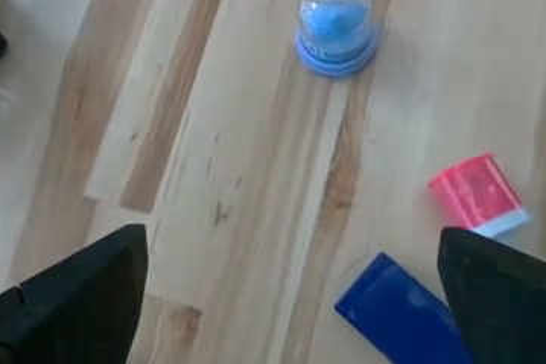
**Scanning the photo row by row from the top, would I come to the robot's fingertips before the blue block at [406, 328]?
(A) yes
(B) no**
A

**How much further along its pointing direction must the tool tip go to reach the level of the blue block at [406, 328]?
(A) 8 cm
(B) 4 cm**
A

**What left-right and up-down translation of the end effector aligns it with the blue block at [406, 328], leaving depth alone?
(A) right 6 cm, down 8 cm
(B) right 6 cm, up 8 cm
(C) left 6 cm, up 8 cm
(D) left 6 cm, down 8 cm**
A

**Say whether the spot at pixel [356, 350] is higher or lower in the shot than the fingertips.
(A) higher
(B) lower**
B

